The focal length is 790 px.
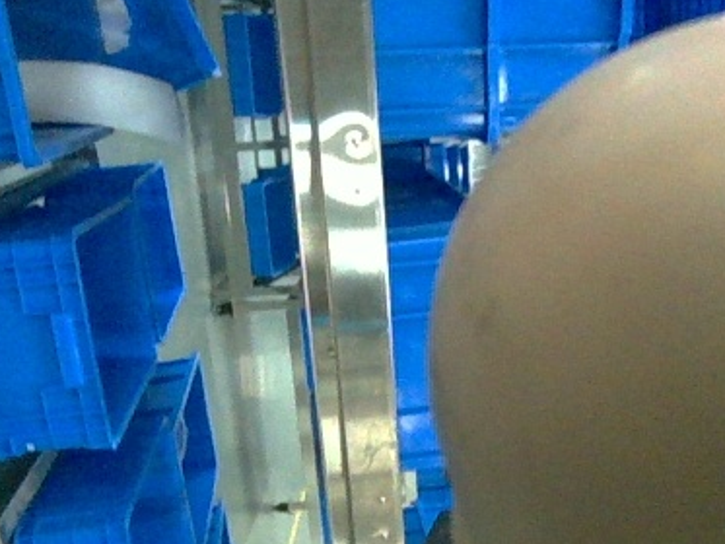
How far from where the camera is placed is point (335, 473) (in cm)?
100.6

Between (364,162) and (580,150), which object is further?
(364,162)

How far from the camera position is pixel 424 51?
0.89 metres

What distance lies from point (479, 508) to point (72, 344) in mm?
1093

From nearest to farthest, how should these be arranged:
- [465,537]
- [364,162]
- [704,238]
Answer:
[704,238]
[465,537]
[364,162]

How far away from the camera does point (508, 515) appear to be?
2.37 inches

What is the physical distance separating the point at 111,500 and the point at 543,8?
925mm

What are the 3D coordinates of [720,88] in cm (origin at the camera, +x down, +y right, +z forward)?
(-1.3, 2.6, 5.5)

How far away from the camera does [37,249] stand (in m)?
1.07

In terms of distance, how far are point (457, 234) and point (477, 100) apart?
875 mm

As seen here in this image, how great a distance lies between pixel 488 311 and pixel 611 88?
0.065 feet

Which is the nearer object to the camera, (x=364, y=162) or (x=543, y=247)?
(x=543, y=247)

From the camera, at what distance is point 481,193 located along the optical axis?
0.07m

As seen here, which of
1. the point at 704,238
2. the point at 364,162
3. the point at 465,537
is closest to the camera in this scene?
the point at 704,238

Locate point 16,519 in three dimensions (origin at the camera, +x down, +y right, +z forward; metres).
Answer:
(0.349, -0.482, 1.126)

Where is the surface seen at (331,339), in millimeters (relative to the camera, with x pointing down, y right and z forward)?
(82, -35, 951)

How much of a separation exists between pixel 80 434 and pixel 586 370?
1148mm

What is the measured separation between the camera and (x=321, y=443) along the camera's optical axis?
0.98 metres

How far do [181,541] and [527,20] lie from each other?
120.4cm

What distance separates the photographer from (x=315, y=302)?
0.94 m

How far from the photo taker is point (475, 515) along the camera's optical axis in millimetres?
65

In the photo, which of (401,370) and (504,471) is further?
(401,370)

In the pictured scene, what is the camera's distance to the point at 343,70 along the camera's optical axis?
2.831ft
